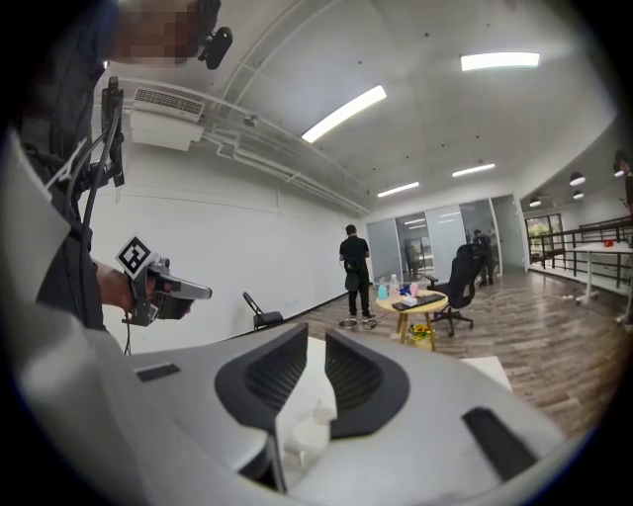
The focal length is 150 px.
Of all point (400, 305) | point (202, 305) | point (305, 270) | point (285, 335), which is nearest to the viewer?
point (285, 335)

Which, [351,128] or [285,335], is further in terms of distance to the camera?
[351,128]

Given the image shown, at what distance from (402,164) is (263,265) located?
4.717 metres

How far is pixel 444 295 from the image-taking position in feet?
3.038

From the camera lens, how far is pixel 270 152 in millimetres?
2756

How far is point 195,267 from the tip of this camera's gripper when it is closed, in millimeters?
2324

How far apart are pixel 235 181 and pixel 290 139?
143.5 cm

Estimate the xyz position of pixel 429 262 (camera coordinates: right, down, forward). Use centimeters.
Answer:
(368.3, 37.3, 415.0)

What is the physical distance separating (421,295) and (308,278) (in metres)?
2.443

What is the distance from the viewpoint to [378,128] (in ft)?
8.423

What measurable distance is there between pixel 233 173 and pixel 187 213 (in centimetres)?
112.3

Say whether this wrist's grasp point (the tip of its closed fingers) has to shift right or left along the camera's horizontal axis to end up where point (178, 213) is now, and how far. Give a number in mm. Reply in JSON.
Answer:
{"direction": "left", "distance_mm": 1909}

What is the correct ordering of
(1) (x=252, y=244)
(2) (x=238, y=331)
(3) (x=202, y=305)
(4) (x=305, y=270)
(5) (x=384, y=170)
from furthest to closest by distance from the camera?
1. (5) (x=384, y=170)
2. (4) (x=305, y=270)
3. (1) (x=252, y=244)
4. (2) (x=238, y=331)
5. (3) (x=202, y=305)

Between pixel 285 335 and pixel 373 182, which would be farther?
pixel 373 182

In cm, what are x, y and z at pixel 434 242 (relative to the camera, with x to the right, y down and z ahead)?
(379.5, -26.5, 404.0)

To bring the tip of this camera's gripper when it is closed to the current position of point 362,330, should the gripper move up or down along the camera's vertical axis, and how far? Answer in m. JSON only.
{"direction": "down", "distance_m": 1.148}

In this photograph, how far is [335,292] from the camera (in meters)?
3.996

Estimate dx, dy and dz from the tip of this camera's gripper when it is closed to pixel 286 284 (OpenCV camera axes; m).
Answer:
(-0.572, 0.598, 2.741)

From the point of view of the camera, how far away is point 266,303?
246.0 cm

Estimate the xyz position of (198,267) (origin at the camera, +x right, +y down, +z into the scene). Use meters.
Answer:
(-1.637, 0.229, 1.759)

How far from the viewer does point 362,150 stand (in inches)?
130.56

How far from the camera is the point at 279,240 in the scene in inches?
113.66

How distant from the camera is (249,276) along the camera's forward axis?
2.323m

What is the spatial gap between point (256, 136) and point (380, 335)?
360.5cm

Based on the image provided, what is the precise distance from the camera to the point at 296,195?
343.3cm

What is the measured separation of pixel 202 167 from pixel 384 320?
3.931 meters
